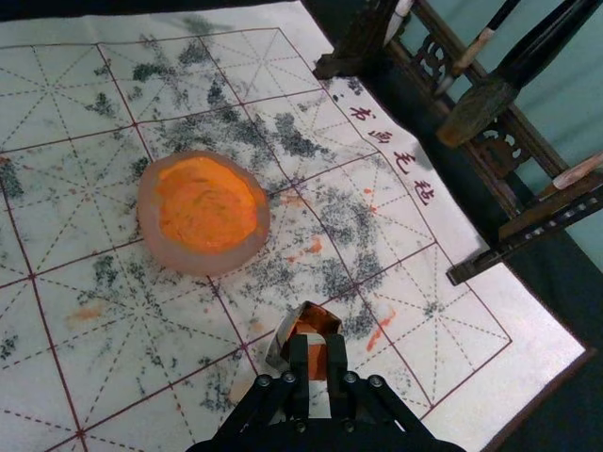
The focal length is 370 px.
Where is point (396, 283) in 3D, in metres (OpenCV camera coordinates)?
(0.079, 0.047, 0.300)

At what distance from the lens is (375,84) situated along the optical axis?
42.1cm

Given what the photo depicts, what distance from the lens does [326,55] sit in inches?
15.23

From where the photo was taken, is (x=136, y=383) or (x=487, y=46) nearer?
(x=136, y=383)

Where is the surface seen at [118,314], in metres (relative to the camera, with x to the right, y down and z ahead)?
(-0.113, 0.055, 0.231)

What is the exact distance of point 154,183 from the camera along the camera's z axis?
26.8 cm

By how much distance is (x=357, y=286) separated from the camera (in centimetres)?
28.9

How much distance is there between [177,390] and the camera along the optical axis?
0.221 metres

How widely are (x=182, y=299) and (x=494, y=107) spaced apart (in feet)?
0.857

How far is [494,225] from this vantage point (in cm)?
36.4

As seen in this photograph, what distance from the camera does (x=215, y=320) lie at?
0.810 feet

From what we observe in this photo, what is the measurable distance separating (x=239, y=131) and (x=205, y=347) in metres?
0.189

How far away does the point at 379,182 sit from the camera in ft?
1.114

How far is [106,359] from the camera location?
218 mm

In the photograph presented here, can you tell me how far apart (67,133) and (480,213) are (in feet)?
1.220

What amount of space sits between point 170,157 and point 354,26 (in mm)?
224

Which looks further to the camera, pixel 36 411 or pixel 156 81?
pixel 156 81

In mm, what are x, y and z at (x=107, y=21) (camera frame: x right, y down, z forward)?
(-182, -196, 350)

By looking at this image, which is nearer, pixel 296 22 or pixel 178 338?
pixel 178 338

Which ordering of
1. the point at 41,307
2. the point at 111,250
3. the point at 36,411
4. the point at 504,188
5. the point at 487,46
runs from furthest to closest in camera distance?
the point at 487,46 → the point at 504,188 → the point at 111,250 → the point at 41,307 → the point at 36,411

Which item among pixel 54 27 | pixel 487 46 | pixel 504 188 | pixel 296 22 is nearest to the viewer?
pixel 504 188

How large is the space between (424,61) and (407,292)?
0.215m

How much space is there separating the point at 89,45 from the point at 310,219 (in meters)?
0.253
